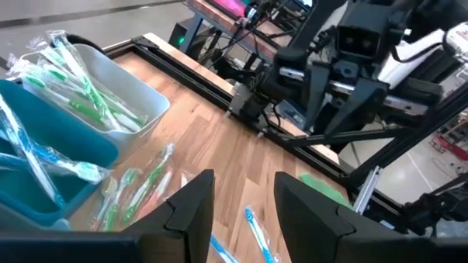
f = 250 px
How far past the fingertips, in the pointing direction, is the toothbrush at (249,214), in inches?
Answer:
11.7 in in the pointing direction.
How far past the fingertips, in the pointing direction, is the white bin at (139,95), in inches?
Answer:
14.3 in in the pointing direction.
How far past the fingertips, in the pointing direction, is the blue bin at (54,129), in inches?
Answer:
9.3 in in the pointing direction.
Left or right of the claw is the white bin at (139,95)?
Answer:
Left, that's it.
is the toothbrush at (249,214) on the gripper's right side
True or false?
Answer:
true
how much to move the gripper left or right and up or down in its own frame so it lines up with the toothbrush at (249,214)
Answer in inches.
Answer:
Move 1.6 in to the right and 9.2 in down.
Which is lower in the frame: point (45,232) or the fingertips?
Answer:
Point (45,232) is lower in the frame.
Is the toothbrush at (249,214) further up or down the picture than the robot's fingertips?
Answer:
In the picture, the toothbrush at (249,214) appears further down.
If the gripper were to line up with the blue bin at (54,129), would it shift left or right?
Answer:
Looks like left.
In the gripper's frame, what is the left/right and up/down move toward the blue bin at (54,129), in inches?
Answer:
The in-plane displacement from the gripper axis to the blue bin at (54,129) amounts to 9.6 in to the left and 1.9 in down.
